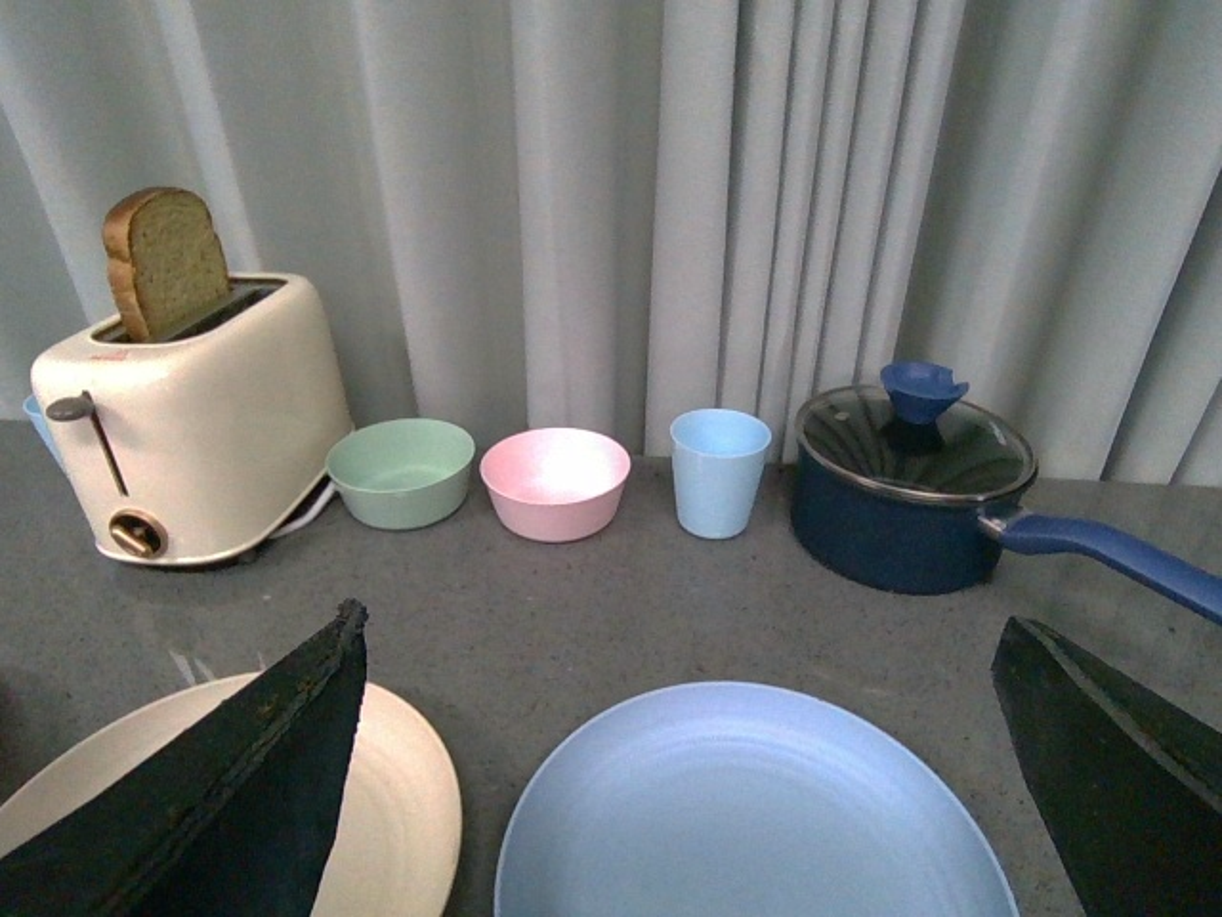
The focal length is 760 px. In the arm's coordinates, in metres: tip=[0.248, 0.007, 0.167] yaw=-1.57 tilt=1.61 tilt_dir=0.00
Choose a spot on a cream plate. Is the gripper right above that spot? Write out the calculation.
Cream plate: pixel (413, 801)
Spot straight below the gripper: below the picture
Gap right in the picture ≈ -0.112 m
Gap up in the picture ≈ 0.173 m
Picture right, in the arm's axes = (cos(yaw), sin(yaw)) = (cos(-1.57), sin(-1.57)) = (0.001, -1.000)
Picture up, in the arm's axes = (-sin(yaw), cos(yaw)) = (1.000, 0.001)
Move = gap right * picture right + gap up * picture up = -0.112 * (0.001, -1.000) + 0.173 * (1.000, 0.001) = (0.173, 0.112) m
New position = tip + move = (0.248, 0.007) + (0.173, 0.112) = (0.421, 0.119) m
Distance to move = sqrt(0.173^2 + 0.112^2) = 0.206 m
Lined up (within 0.02 m)? 0.206 >= 0.02, so no
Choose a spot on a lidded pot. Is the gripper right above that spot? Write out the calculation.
Lidded pot: pixel (913, 488)
Spot straight below the gripper: below the picture
Gap right in the picture ≈ 0.182 m
Gap up in the picture ≈ 0.350 m
Picture right, in the arm's axes = (cos(yaw), sin(yaw)) = (cos(-1.57), sin(-1.57)) = (0.001, -1.000)
Picture up, in the arm's axes = (-sin(yaw), cos(yaw)) = (1.000, 0.001)
Move = gap right * picture right + gap up * picture up = 0.182 * (0.001, -1.000) + 0.350 * (1.000, 0.001) = (0.350, -0.182) m
New position = tip + move = (0.248, 0.007) + (0.350, -0.182) = (0.598, -0.175) m
Distance to move = sqrt(0.350^2 + (-0.182)^2) = 0.394 m
Lined up (within 0.02 m)? 0.394 >= 0.02, so no
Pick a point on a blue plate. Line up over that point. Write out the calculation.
Blue plate: pixel (753, 820)
Spot straight below the gripper: below the picture
Gap right in the picture ≈ 0.055 m
Gap up in the picture ≈ 0.174 m
Picture right, in the arm's axes = (cos(yaw), sin(yaw)) = (cos(-1.57), sin(-1.57)) = (0.001, -1.000)
Picture up, in the arm's axes = (-sin(yaw), cos(yaw)) = (1.000, 0.001)
Move = gap right * picture right + gap up * picture up = 0.055 * (0.001, -1.000) + 0.174 * (1.000, 0.001) = (0.174, -0.055) m
New position = tip + move = (0.248, 0.007) + (0.174, -0.055) = (0.422, -0.048) m
Distance to move = sqrt(0.174^2 + (-0.055)^2) = 0.182 m
Lined up already (within 0.02 m)? 0.182 >= 0.02, so no
